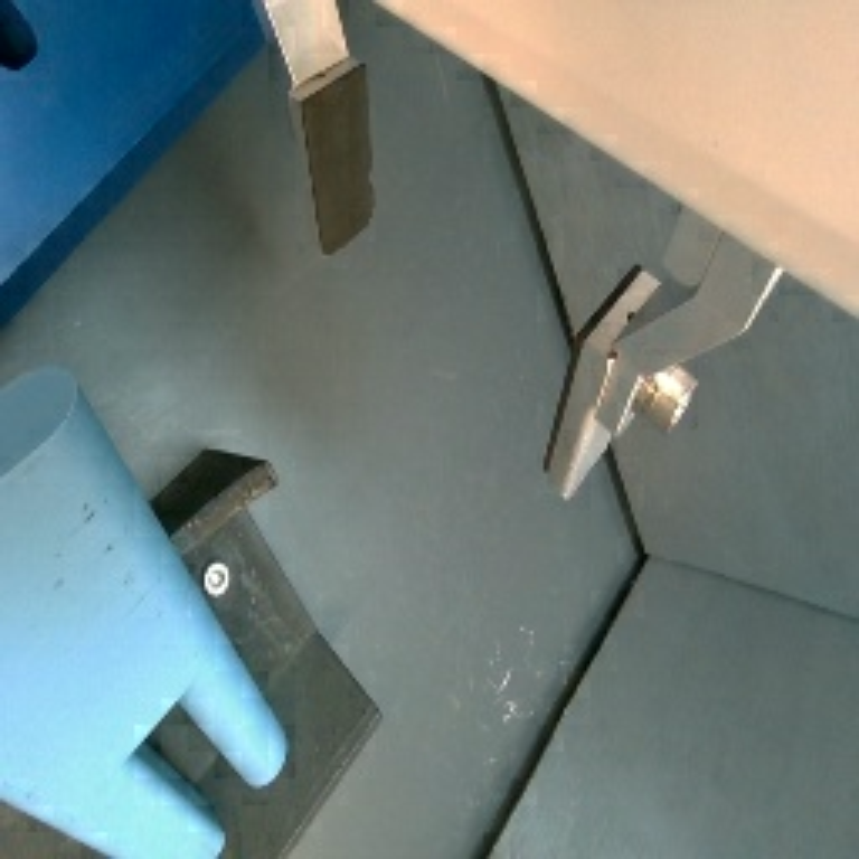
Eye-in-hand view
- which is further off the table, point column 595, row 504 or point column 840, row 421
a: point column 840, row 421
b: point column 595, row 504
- a: point column 840, row 421
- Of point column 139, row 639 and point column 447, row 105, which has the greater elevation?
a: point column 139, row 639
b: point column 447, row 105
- a: point column 139, row 639
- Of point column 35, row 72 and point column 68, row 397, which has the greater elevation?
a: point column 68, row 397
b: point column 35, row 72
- a: point column 68, row 397
